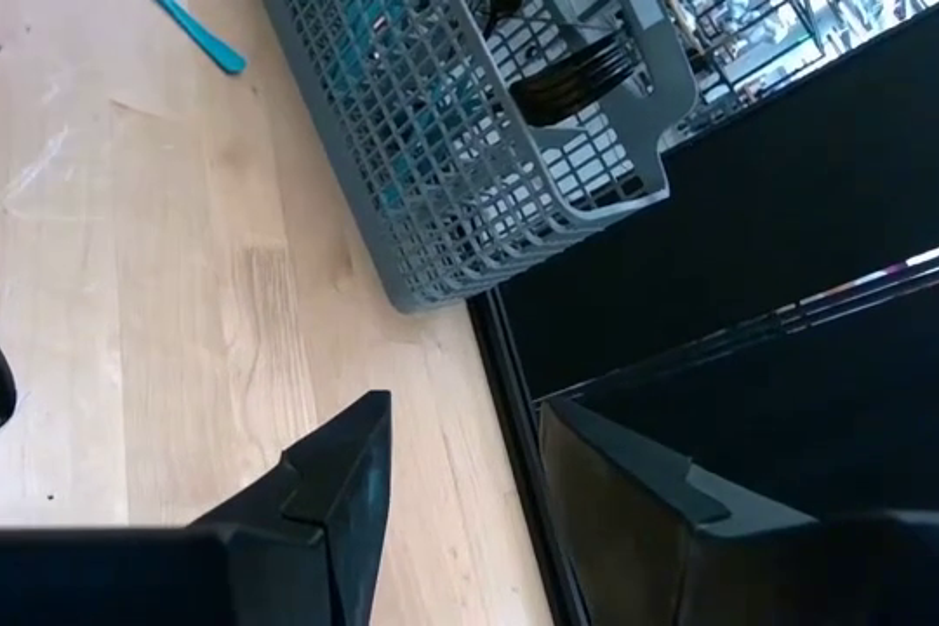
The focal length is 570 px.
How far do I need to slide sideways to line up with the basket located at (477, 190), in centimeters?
Right 2.5 centimeters
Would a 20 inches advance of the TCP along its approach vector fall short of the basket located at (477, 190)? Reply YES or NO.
NO
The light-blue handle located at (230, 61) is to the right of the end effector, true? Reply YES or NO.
NO
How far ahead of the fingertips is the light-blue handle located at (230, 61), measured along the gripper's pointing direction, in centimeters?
Roughly 27.8 centimeters
